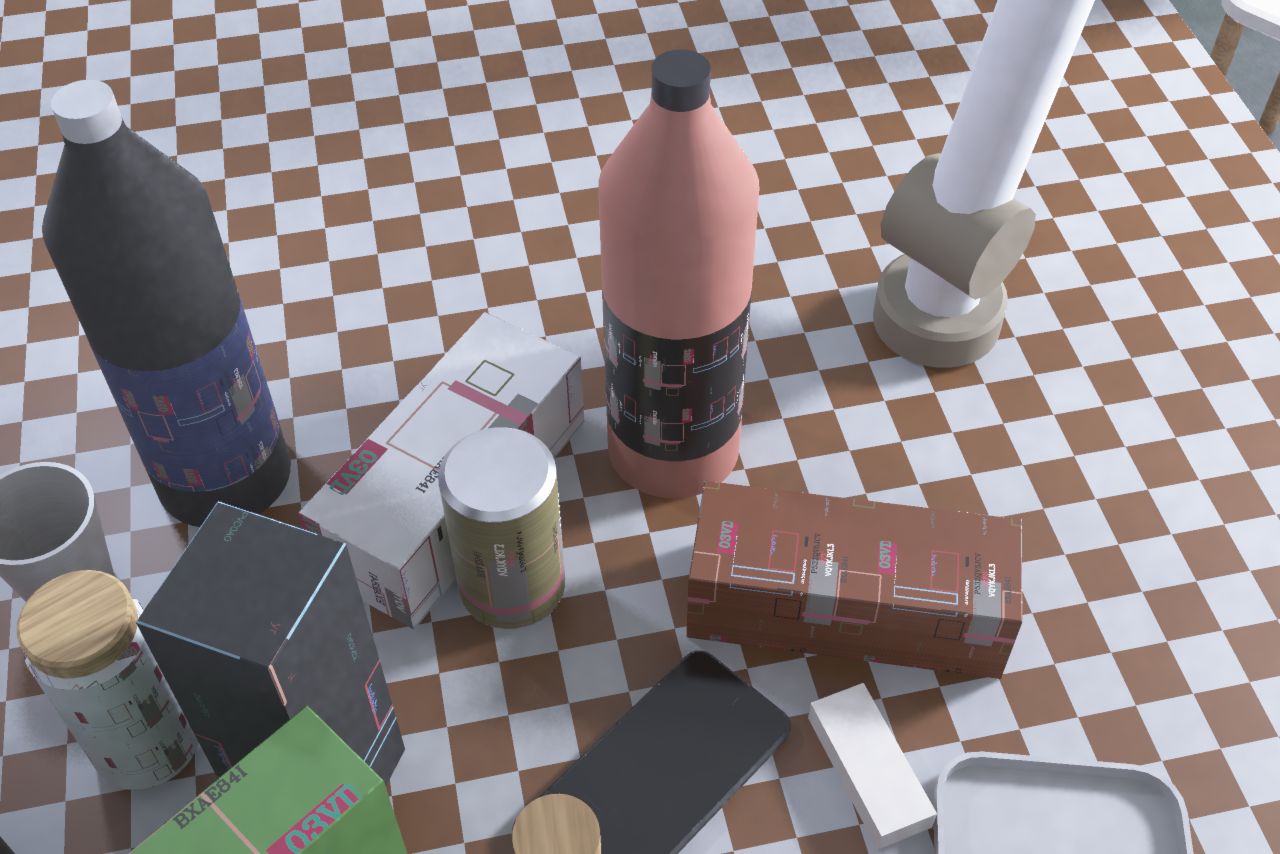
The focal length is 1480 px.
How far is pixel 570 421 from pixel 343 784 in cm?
39.0

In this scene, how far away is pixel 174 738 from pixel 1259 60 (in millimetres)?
2292

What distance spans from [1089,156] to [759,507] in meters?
0.482

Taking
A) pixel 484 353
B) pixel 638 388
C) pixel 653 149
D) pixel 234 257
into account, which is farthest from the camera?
pixel 234 257

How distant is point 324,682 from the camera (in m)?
0.709

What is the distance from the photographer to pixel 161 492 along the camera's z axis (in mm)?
937

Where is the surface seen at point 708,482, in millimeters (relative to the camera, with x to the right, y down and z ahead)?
(41, 33, 889)

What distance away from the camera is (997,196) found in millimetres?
939

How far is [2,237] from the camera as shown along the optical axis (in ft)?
3.665

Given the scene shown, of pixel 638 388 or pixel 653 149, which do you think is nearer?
pixel 653 149

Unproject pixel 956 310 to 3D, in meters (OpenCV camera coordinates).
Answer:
(0.216, -0.079, 1.009)

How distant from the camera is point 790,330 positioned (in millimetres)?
1054

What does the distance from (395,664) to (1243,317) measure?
2.107 feet

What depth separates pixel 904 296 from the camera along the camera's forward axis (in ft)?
3.366

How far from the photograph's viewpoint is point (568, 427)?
98.2 cm

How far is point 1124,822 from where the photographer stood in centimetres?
82.1
